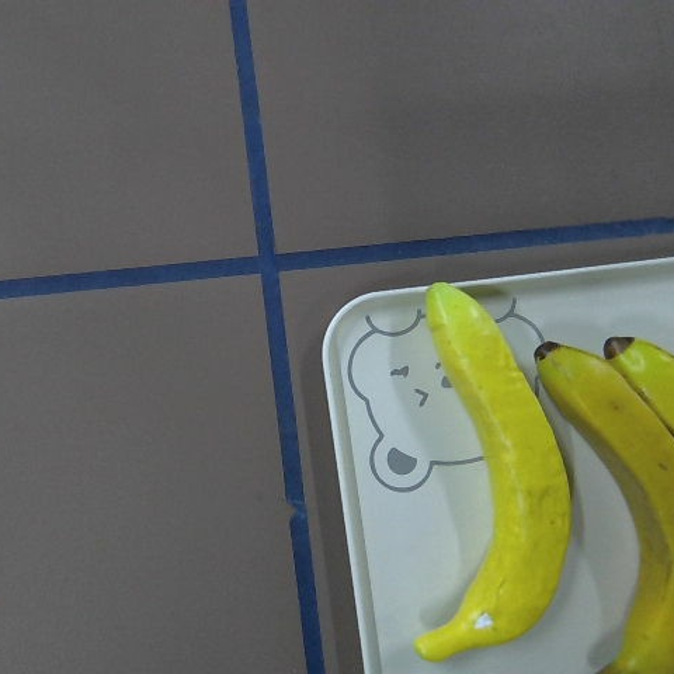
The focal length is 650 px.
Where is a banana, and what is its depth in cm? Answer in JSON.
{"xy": [513, 589], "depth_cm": 33.6}
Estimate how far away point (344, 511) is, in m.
0.350
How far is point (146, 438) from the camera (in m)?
0.353
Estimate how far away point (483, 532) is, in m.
0.363
